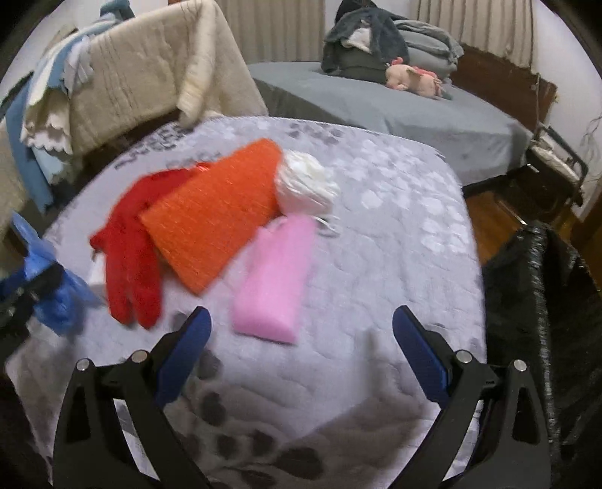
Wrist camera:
Query: Could you tell me how far apart the surface at x=199, y=299 and the surface at x=165, y=100 really are (inches)?
Result: 19.1 inches.
Query: how far away is the surface at x=383, y=171 from the camera in this shot
Measure in inches.
Result: 9.7 inches.
Query: Give me the depth of the surface at x=432, y=219. Measure in inches.
Result: 7.6 inches.
Query: The surface at x=383, y=171 is how far from the surface at x=392, y=432 (inches)?
Result: 9.9 inches.
Query: distance camera the surface at x=392, y=432
Measure in inches.
Result: 3.5 inches.
Query: What distance separates the surface at x=199, y=299 from the camera (inches)?
Result: 5.8 inches.
Query: Distance, the surface at x=172, y=257 to the surface at x=432, y=219 (inches)?
Result: 8.6 inches.
Query: camera distance: the surface at x=165, y=100 less than the surface at x=220, y=229?
Result: No.
